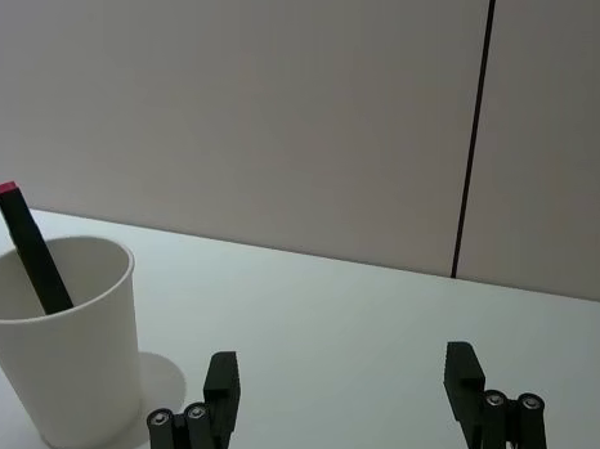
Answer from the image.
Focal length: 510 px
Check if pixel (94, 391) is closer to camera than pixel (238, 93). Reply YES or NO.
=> YES
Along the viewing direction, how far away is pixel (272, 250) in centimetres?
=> 52.2 centimetres
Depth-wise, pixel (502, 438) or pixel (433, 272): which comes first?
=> pixel (502, 438)
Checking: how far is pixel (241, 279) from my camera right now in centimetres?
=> 47.8 centimetres
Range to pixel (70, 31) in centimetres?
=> 48.5 centimetres
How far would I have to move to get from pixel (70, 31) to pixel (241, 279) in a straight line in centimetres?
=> 28.5 centimetres
